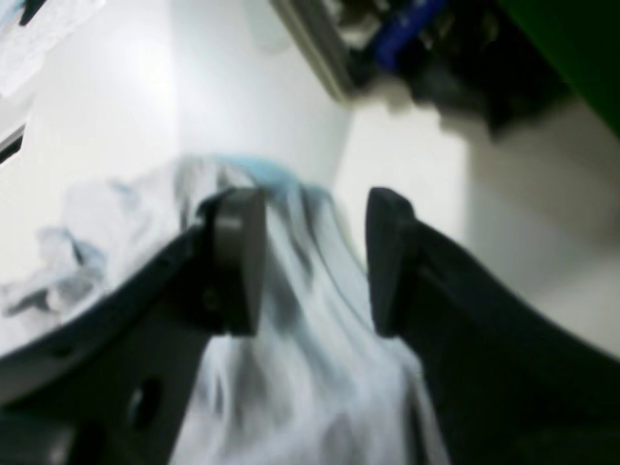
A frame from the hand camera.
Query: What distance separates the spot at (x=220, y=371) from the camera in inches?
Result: 10
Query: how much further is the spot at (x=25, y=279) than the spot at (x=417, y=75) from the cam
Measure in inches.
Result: 7
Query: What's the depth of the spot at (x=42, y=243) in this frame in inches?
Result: 17
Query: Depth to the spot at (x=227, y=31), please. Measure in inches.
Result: 16
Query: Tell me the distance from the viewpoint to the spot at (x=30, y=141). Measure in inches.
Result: 22
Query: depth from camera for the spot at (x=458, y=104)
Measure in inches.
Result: 10
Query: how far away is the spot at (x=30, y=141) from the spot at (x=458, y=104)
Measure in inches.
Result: 25
